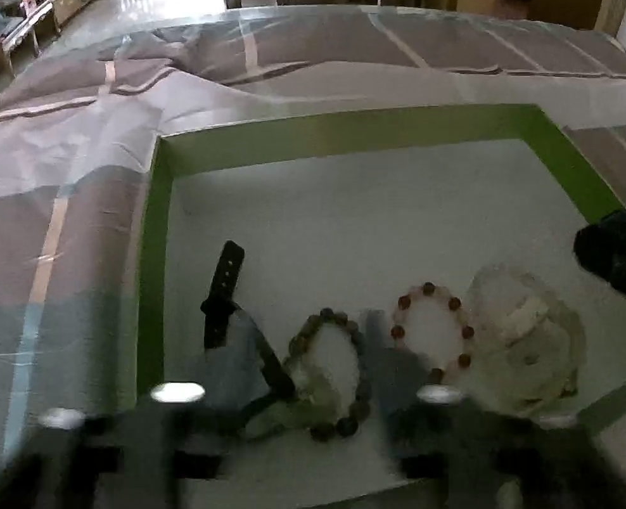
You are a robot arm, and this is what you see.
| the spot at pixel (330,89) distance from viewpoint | 0.375 m. |
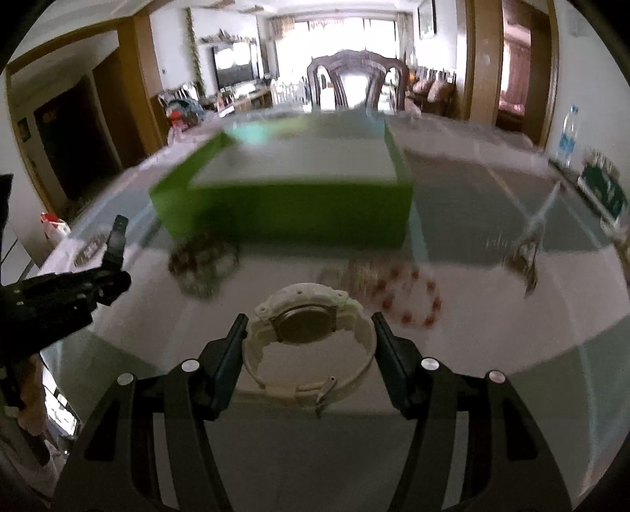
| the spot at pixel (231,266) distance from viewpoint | 0.239 m. |
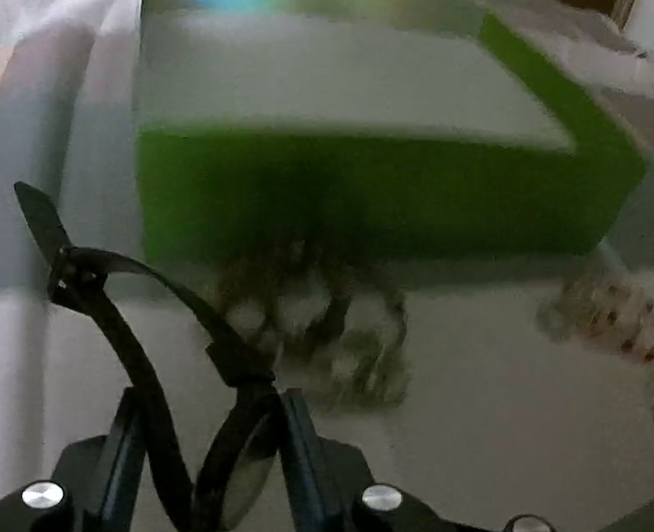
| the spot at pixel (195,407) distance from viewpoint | 0.179 m. |
